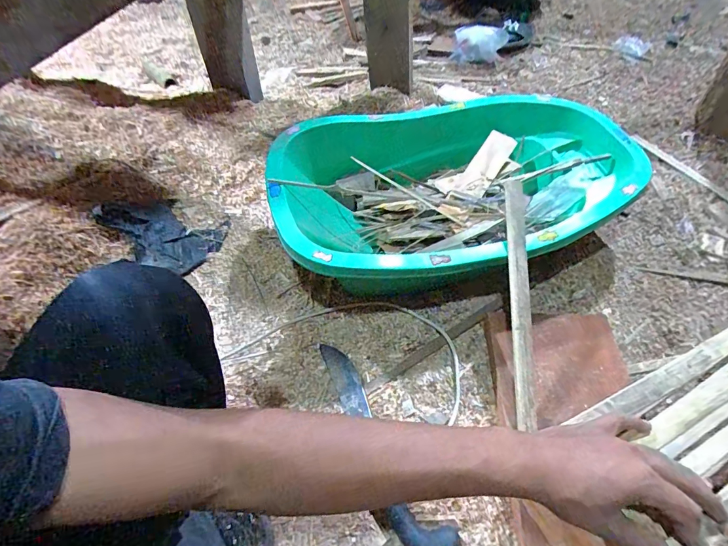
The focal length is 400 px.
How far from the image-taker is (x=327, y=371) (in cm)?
68.1

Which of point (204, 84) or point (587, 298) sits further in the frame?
point (204, 84)

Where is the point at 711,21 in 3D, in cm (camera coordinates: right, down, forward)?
(135.1, -97.9, 154.9)

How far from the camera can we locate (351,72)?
1.349m

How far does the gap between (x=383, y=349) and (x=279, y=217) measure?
11.31 inches

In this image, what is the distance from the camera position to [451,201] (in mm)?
787

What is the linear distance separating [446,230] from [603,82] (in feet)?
3.304

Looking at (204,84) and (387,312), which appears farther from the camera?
(204,84)

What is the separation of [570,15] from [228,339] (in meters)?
1.866

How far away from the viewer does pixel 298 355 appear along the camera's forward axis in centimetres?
70.4

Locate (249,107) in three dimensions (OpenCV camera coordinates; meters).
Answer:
(-0.338, -0.486, 1.170)

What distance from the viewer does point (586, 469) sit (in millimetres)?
303

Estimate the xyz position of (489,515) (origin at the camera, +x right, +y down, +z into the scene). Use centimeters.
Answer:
(17.1, 33.0, 54.2)

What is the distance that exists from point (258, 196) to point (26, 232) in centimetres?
44.4

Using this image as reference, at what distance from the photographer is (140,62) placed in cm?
155.9

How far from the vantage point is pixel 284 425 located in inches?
11.82

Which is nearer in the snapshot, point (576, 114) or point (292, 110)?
point (576, 114)

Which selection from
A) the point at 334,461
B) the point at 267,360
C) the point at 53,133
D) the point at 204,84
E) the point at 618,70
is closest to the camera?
the point at 334,461

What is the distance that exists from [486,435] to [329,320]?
1.461ft

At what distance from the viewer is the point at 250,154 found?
3.462 feet

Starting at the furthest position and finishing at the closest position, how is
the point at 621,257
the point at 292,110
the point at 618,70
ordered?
the point at 618,70
the point at 292,110
the point at 621,257

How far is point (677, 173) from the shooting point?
0.954 meters

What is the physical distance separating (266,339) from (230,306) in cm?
10.5
